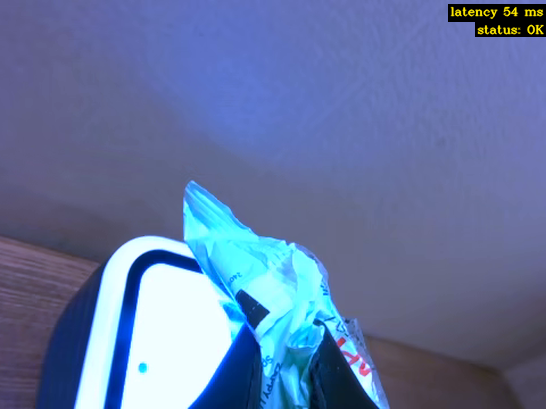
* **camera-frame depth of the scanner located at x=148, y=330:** 15 cm
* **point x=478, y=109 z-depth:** 23 cm
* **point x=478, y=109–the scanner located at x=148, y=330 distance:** 22 cm
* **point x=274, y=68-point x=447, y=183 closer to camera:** point x=274, y=68
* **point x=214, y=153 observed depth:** 21 cm
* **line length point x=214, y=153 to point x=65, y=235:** 11 cm
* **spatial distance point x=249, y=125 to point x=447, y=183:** 16 cm
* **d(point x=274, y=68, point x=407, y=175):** 13 cm
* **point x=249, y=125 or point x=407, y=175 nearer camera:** point x=249, y=125
